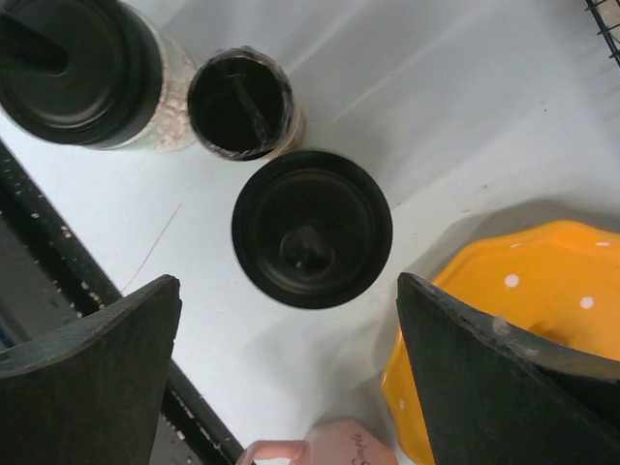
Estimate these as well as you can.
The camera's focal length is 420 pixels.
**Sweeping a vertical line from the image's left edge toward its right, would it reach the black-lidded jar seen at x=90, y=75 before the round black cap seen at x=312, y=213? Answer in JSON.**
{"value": "yes"}

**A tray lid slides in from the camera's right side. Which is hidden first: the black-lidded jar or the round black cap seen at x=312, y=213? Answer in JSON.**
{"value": "the round black cap"}

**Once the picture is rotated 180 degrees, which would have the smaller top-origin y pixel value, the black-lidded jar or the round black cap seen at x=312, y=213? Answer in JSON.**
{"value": "the round black cap"}

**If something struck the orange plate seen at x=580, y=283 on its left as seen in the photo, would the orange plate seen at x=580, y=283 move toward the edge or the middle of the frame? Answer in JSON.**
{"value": "the edge"}

